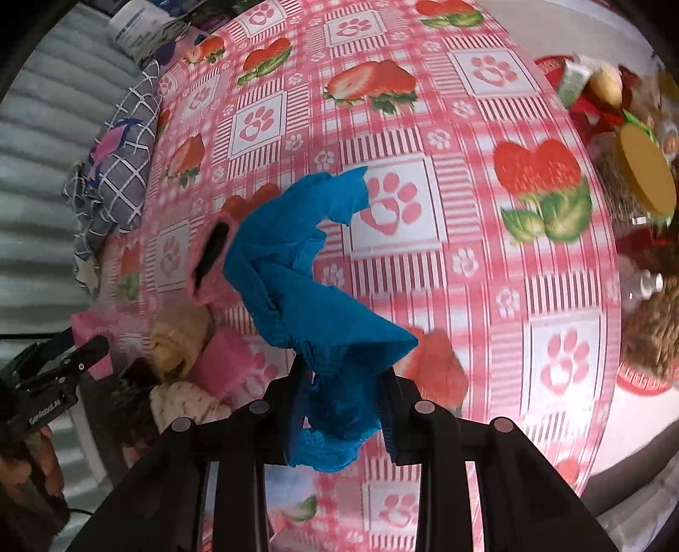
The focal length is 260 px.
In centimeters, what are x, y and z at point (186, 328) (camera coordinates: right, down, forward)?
(-15.8, 4.0, 23.0)

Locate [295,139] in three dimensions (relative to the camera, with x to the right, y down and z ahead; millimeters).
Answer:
(-46, -146, 224)

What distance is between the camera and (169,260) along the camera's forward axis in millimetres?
274

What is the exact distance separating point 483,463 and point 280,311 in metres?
0.089

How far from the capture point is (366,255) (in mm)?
198

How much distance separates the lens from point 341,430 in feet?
0.321

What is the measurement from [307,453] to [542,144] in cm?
27.6

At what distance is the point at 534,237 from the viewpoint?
15.6cm

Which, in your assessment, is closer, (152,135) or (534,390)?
(534,390)

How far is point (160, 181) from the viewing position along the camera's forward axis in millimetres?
296

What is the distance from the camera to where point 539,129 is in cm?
14.8

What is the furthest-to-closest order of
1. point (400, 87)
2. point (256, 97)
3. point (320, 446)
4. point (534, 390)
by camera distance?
point (256, 97)
point (400, 87)
point (534, 390)
point (320, 446)

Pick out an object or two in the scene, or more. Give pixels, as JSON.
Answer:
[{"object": "yellow lid", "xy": [645, 178]}, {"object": "crumpled blue cloth", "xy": [306, 272]}, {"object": "red tray", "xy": [637, 374]}]

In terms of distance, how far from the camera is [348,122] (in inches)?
8.14

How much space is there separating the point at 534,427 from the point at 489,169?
8.34 inches

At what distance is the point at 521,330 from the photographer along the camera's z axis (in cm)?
15.8

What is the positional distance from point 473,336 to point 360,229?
118 mm

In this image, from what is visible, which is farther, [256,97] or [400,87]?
[256,97]
